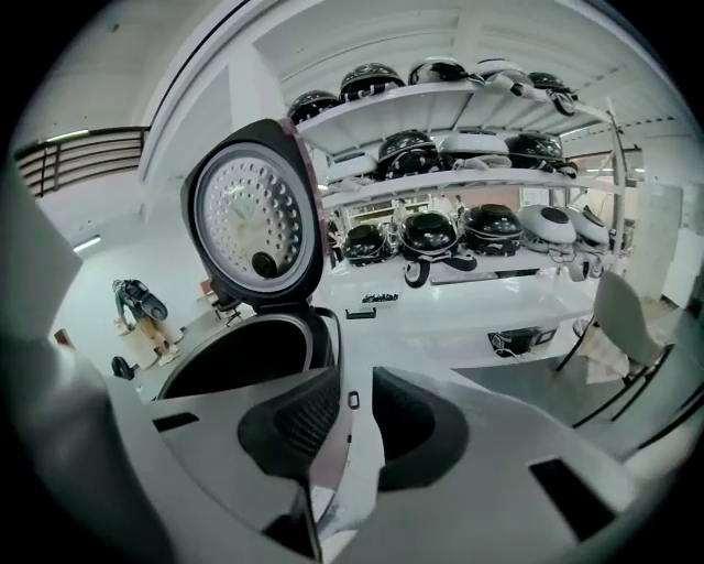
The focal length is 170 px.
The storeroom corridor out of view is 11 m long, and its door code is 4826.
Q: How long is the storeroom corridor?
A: 11 m
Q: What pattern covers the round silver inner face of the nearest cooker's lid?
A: Small round dimples
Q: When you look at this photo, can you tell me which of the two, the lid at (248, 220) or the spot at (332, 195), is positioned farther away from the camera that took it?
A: The spot at (332, 195)
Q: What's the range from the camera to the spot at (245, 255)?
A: 25.5cm
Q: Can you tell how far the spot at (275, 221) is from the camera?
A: 21.9cm
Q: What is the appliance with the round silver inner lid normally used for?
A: It is normally used for cooking rice or similar food.
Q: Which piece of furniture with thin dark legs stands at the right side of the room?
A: It is a chair with a pale grey seat.
